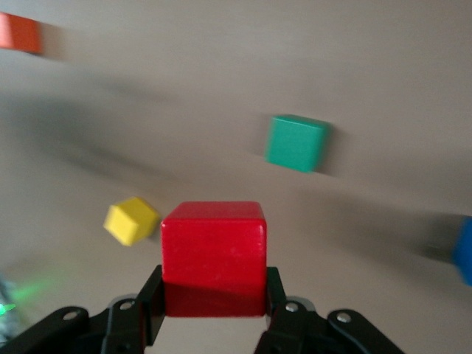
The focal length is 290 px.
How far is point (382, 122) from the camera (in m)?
0.288
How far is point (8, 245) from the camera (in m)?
0.712
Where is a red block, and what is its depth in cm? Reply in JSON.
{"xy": [214, 240], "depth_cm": 13.4}
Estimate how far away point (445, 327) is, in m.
0.307
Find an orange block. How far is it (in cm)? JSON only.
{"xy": [20, 33], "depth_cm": 46.0}
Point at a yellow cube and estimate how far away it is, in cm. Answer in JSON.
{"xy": [131, 220], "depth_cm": 42.2}
